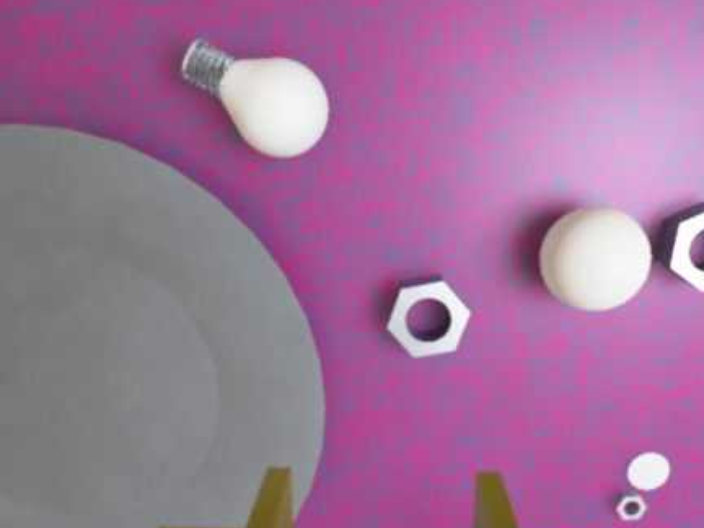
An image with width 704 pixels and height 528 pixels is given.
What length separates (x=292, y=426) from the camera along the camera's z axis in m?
0.278

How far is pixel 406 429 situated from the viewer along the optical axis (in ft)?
0.956

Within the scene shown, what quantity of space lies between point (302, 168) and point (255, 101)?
46 millimetres

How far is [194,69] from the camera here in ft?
0.784

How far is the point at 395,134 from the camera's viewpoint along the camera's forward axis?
26.3 cm

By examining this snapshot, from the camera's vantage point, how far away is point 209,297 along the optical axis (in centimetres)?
27.3

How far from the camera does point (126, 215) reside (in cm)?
26.5

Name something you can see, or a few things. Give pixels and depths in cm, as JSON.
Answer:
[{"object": "nut", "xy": [437, 334], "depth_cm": 27.0}, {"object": "bulb", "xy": [263, 98], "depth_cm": 22.7}, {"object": "coin", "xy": [647, 470], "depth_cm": 28.7}, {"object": "plate", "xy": [64, 364], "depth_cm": 28.9}, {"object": "ball", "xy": [595, 258], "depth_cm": 22.8}]

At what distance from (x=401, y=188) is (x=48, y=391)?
19.5 cm

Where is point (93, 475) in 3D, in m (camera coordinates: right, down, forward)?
(-0.130, 0.106, 0.300)

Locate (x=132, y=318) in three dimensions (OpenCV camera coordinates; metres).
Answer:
(-0.102, 0.026, 0.282)

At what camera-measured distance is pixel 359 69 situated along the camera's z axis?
0.259 m

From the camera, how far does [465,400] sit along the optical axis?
0.287 metres
